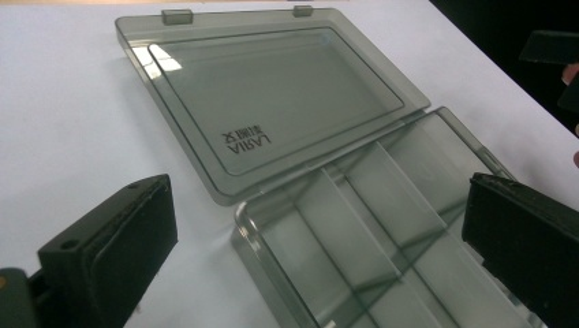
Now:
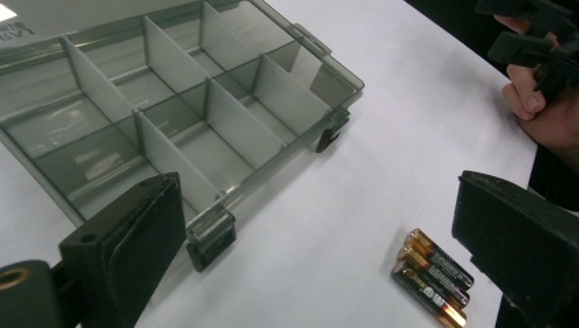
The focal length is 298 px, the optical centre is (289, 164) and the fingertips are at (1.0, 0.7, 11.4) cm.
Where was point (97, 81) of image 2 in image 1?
[345, 215]
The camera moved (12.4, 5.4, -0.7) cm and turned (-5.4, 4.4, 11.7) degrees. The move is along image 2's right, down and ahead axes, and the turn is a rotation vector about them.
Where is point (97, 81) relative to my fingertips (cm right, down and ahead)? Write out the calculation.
Match in image 1: (345, 215)
Lens distortion: small
Corrected for the turn = (345, 215) rotated by (5.4, -4.4, -11.7) degrees = (327, 176)
Parallax in x = 327 − 97 = 230 px
Pixels from centre = 327 − 289 = 38 px
Depth = (focal length × move right − pixels from centre × move ahead) / parallax = (298 × 12.4 − 38 × (-0.7)) / 230 = (3695.2 − (-26.6)) / 230 = 3721.8 / 230 = 16.2 cm
Right of the camera ≈ -10.6 cm
Down from the camera ≈ -4.6 cm
Offset = (right, down, depth) − fingertips = (-10.6, -4.6, 16.2) − (1.0, 0.7, 11.4) = (-11.6, -5.3, 4.8) cm
Is that point where the fingertips would close? no
